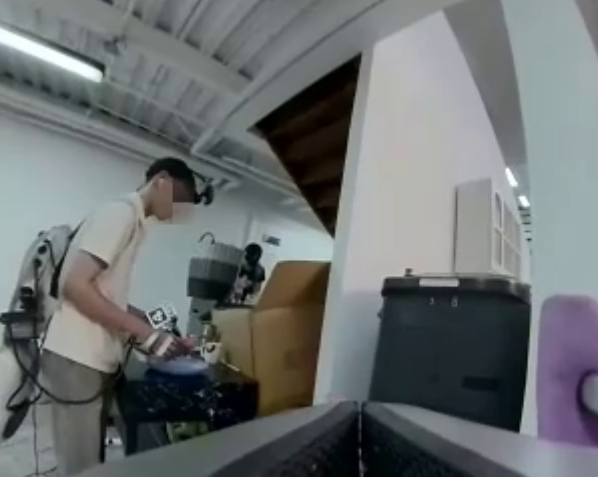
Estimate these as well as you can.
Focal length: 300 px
Estimate depth: the point at <496, 205>. Measure in m. Leave out the unit.
=> 1.82
the depth at the point at <125, 323> (m)? Leave out the unit.
=> 0.90
What's the as-the-crow-flies distance from the point at <125, 323> to the point at <386, 87> (m)? Leave out the unit.
=> 1.65
how far apart the point at <582, 311> and the point at <418, 339>
Measure in m. Leave out the unit.
=> 0.84
